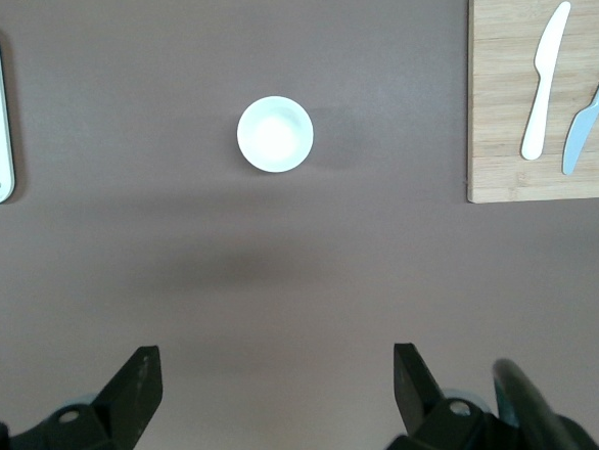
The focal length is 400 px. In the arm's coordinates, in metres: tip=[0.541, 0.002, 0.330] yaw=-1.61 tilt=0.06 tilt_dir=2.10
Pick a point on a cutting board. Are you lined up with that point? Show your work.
Cutting board: at (505, 93)
Where the gripper would land: (304, 214)
Gap right in the image ≈ 0.233 m
Gap up in the image ≈ 0.141 m
Image right, in the arm's axes = (cos(yaw), sin(yaw)) = (cos(-1.61), sin(-1.61)) = (-0.039, -0.999)
Image up, in the arm's axes = (-sin(yaw), cos(yaw)) = (0.999, -0.039)
Move = gap right · image right + gap up · image up = 0.233 · (-0.039, -0.999) + 0.141 · (0.999, -0.039) = (0.132, -0.238) m
New position = tip + move = (0.541, 0.002) + (0.132, -0.238) = (0.673, -0.236) m
Distance to move = √(0.132² + (-0.238)²) = 0.272 m
Lined up (within 0.02 m)? 0.272 ≥ 0.02, so no
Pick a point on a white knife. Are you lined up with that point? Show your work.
White knife: at (545, 82)
Where the gripper would land: (304, 214)
Gap right in the image ≈ 0.276 m
Gap up in the image ≈ 0.153 m
Image right, in the arm's axes = (cos(yaw), sin(yaw)) = (cos(-1.61), sin(-1.61)) = (-0.039, -0.999)
Image up, in the arm's axes = (-sin(yaw), cos(yaw)) = (0.999, -0.039)
Move = gap right · image right + gap up · image up = 0.276 · (-0.039, -0.999) + 0.153 · (0.999, -0.039) = (0.142, -0.282) m
New position = tip + move = (0.541, 0.002) + (0.142, -0.282) = (0.683, -0.280) m
Distance to move = √(0.142² + (-0.282)²) = 0.316 m
Lined up (within 0.02 m)? 0.316 ≥ 0.02, so no
